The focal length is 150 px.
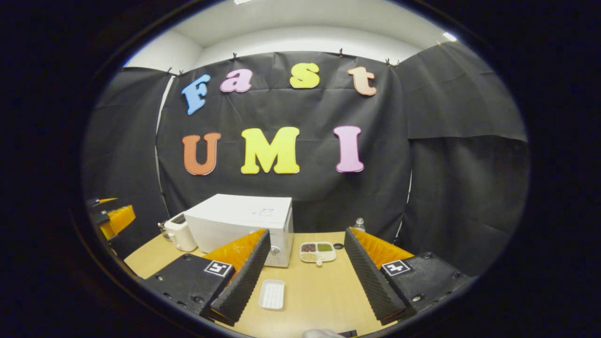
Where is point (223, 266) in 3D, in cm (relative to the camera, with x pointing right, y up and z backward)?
(-4.7, -6.4, -6.3)

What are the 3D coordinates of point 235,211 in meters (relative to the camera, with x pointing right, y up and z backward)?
(-0.263, -0.176, -0.532)

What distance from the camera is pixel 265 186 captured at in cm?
89.9

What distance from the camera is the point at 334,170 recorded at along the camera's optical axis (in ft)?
2.843

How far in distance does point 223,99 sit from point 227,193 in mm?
712

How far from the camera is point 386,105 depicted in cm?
79.8

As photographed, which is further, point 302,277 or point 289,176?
point 289,176

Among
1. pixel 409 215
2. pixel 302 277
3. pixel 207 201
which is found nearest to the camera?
pixel 302 277

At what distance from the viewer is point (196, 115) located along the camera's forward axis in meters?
0.736

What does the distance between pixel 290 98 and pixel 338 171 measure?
23.26 inches

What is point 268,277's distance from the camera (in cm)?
41.7

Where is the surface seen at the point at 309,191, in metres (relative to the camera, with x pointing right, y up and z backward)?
(0.038, -0.129, -0.884)

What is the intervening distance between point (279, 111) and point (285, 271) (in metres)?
0.948

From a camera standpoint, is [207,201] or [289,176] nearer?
[207,201]

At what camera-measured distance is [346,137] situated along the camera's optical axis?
0.845 m

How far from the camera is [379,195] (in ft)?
2.826

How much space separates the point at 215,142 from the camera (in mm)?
818

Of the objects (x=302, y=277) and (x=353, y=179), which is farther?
(x=353, y=179)

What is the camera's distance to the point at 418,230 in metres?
0.662

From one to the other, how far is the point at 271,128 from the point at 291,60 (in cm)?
63.1

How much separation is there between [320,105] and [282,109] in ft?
0.779

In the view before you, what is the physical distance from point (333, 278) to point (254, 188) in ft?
2.359

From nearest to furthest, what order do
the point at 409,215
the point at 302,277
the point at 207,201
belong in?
the point at 302,277
the point at 207,201
the point at 409,215
